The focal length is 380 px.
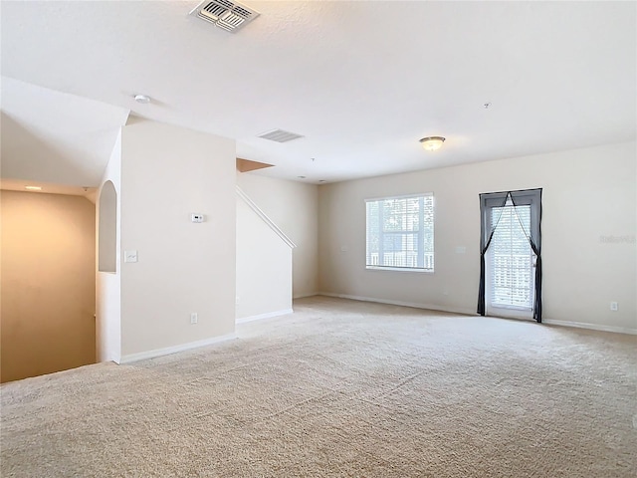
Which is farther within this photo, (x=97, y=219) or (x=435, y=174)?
(x=435, y=174)

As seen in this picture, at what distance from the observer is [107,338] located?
4.60 m

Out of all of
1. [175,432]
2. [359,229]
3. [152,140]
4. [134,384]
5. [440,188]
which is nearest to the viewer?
[175,432]

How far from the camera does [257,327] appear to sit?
5688 millimetres

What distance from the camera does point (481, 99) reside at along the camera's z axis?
362 cm

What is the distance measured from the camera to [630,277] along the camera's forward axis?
5258mm

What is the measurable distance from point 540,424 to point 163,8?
3.62 meters

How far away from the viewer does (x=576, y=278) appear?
223 inches

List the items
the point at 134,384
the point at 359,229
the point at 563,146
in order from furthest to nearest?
1. the point at 359,229
2. the point at 563,146
3. the point at 134,384

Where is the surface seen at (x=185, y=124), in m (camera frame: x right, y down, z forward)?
(-1.55, -1.33, 4.43)

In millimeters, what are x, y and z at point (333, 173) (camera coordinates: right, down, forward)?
(311, -1313, 7664)

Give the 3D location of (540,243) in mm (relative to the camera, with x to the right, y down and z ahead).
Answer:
(3481, 70, 5953)

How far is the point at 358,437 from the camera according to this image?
2480mm

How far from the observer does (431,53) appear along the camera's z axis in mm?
2734

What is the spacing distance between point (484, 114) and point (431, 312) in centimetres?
387

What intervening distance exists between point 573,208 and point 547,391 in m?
3.57

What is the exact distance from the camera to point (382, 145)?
17.7 feet

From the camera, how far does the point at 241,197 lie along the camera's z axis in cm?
613

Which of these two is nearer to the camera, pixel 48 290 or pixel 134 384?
pixel 134 384

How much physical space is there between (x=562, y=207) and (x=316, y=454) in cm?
542

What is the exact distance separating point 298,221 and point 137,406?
20.1ft

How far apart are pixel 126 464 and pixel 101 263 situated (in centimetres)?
374
